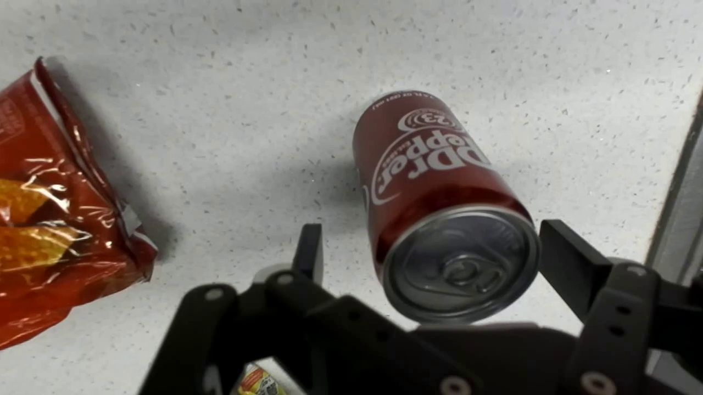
At which pixel can you see the can, and how far away, in centimeters? Format: JSON
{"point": [428, 159], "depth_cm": 14.2}
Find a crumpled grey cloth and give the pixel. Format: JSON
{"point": null}
Where along the depth axis is the point at <33, 305>, counting from the camera? In centimeters, please. Format: JSON
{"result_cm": 19.5}
